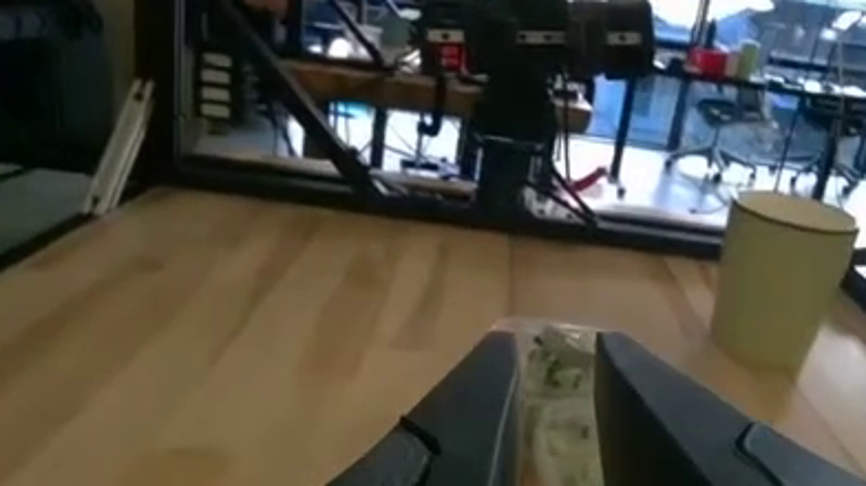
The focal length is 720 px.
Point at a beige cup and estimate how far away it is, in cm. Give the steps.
Location: (785, 275)
Endpoints: (761, 368), (798, 198)
Size in pixels = √((798 - 761)² + (368 - 198)²) = 174 px
Real size ≈ 13.3 cm
Depth = focal length × real size / size in pixels = 720 × 13.3 / 174 = 55.0 cm
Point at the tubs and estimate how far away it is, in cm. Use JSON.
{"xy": [568, 434], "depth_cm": 33.4}
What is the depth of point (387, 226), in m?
0.73
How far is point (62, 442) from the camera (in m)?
0.35
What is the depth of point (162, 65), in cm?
70.9
